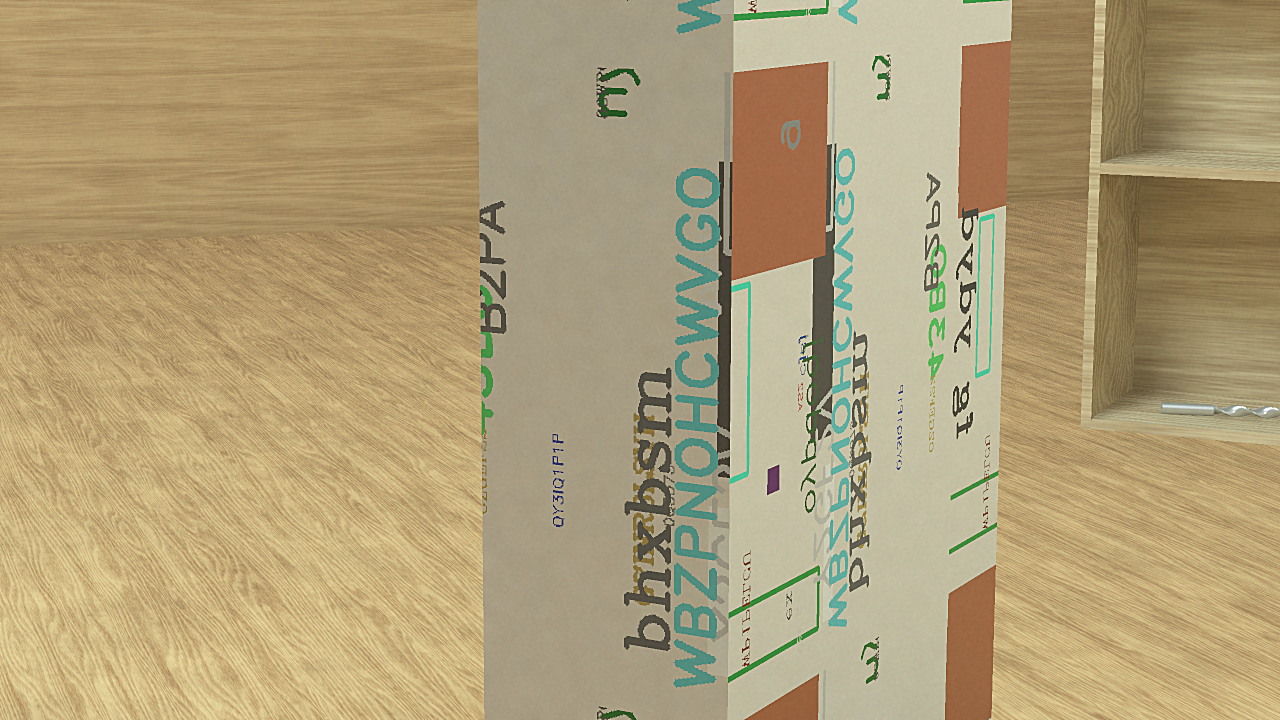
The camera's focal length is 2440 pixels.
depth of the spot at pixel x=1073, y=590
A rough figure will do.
174 centimeters
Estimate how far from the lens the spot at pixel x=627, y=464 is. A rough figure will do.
33 centimeters
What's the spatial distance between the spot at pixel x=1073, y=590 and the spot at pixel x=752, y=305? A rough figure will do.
146 centimeters
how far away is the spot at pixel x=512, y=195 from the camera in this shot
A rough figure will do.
33 centimeters
